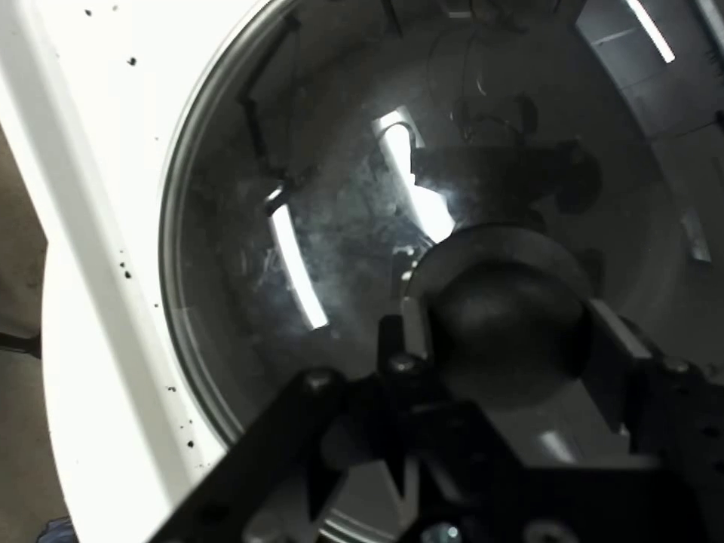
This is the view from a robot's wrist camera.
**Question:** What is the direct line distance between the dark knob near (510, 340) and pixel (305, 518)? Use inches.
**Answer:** ~3.1 in

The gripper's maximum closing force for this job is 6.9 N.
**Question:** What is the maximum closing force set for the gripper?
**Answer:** 6.9 N

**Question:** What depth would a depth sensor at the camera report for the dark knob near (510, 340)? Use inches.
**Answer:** ~6.0 in

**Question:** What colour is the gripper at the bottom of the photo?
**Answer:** Black

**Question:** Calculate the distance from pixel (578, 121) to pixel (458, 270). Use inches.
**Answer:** ~5.6 in

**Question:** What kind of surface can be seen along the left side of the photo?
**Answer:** A white surface with dark specks

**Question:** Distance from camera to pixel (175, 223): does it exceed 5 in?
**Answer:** yes

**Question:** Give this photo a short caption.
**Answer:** Robot gripper over a shiny round lid

